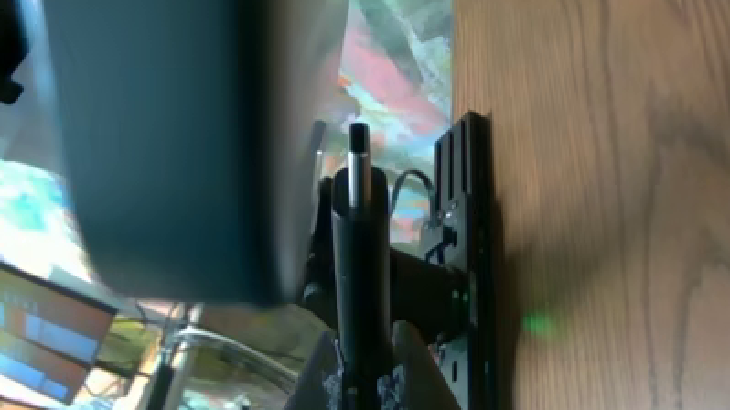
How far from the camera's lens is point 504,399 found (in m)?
0.41

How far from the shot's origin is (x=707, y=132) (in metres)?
0.34

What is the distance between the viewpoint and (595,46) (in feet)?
1.50

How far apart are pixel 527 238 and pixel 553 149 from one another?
7.3 centimetres

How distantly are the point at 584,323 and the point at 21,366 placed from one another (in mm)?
2185

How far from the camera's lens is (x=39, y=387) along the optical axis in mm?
2177

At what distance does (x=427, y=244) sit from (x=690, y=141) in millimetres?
234

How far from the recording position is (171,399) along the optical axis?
1.48m

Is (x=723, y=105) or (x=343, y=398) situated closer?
(x=343, y=398)

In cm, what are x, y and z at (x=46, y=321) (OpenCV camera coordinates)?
(-90.3, 32.8, 167.8)

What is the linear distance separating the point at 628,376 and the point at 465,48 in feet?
1.45

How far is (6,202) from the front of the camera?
159.2 centimetres

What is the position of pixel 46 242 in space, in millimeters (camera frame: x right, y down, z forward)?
(-935, 109, 1723)

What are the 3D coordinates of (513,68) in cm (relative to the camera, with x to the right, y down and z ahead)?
(14.1, -13.0, 56.0)

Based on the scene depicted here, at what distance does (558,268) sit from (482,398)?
10.1 centimetres

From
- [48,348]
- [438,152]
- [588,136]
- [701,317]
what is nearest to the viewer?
[701,317]

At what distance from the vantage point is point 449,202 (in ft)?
1.72

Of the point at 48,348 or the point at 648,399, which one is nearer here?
the point at 648,399

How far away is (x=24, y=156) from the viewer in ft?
1.00

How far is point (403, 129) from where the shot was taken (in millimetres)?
1128

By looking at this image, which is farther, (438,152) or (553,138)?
(438,152)

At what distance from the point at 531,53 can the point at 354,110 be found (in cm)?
59.3

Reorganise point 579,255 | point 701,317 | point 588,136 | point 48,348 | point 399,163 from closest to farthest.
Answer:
1. point 701,317
2. point 579,255
3. point 588,136
4. point 399,163
5. point 48,348
